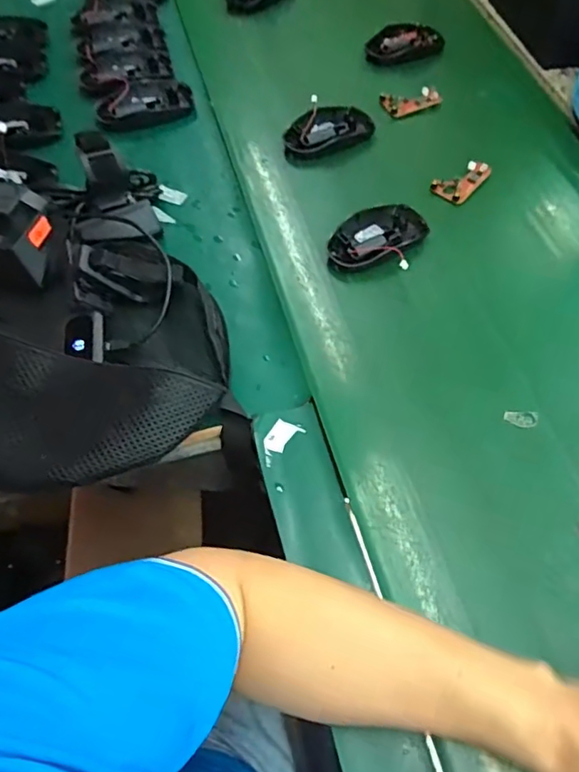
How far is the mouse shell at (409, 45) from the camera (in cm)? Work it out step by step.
Opposite edges: (364, 51), (443, 37)
True size ≈ 10.2 cm
Apparent size = √((443 - 364)² + (51 - 37)²) = 80 px
Focal length ≈ 550 px
Depth = focal length × true size / apparent size = 550 × 10.2 / 80 = 70.1 cm
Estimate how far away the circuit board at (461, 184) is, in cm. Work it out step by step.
Opposite edges: (434, 195), (490, 167)
True size ≈ 6.6 cm
Apparent size = √((490 - 434)² + (195 - 167)²) = 63 px
Depth = focal length × true size / apparent size = 550 × 6.6 / 63 = 57.6 cm
